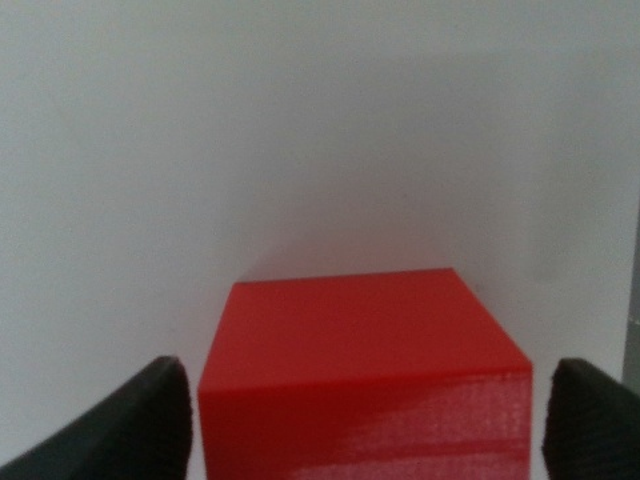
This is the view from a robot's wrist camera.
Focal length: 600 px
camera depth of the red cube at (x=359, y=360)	10 cm
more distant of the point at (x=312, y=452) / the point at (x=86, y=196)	The point at (x=86, y=196)
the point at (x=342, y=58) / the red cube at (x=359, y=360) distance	7 cm
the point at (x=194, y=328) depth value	14 cm
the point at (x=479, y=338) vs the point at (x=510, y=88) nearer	The point at (x=479, y=338)
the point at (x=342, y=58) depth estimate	13 cm
